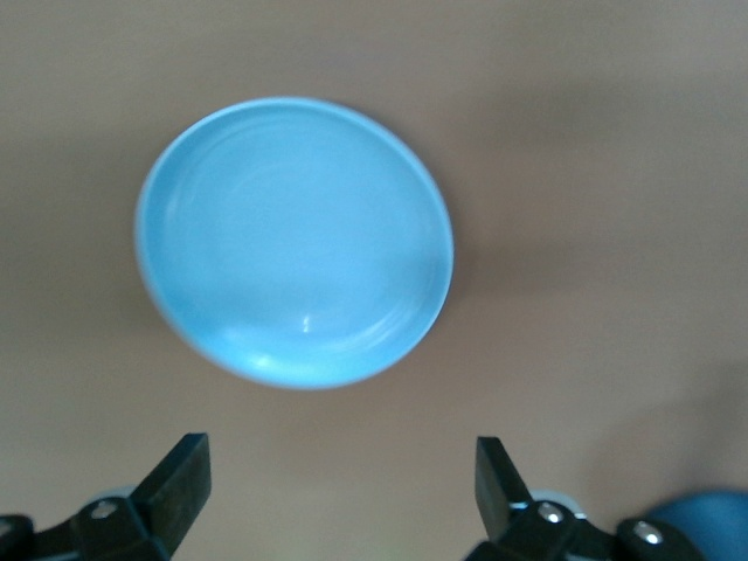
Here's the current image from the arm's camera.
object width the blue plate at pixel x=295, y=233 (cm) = 20.2
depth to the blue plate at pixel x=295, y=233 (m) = 0.299
